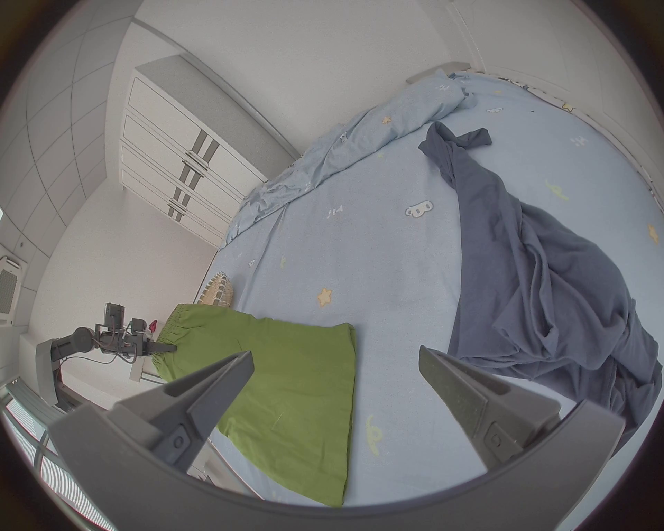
[INFO] camera-to-point (x=277, y=226) distance: 0.686 meters
[INFO] depth at point (x=255, y=347): 0.355 meters
[INFO] measured depth of point (x=457, y=153): 0.241 meters
[INFO] camera-to-point (x=395, y=210) distance: 0.336 meters
